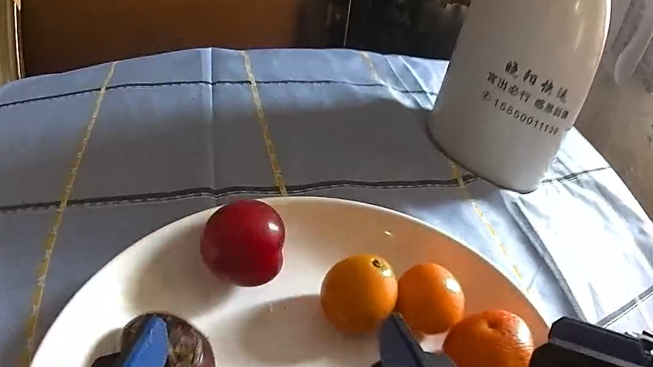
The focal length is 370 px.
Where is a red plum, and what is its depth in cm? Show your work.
Position in the image: (243, 242)
Edge pixels: (242, 200), (242, 286)
Size in pixels = 286 - 200 = 86 px
True size: about 3.8 cm
Distance from the camera = focal length * true size / size in pixels = 370 * 3.8 / 86 = 16.3 cm
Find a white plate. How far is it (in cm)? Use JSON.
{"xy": [326, 217], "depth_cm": 20.0}
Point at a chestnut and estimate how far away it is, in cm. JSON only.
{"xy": [181, 364], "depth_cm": 13.3}
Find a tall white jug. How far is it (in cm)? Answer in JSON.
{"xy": [525, 60], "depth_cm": 21.8}
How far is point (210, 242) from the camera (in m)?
0.16
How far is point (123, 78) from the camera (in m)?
0.35
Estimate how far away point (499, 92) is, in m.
0.25
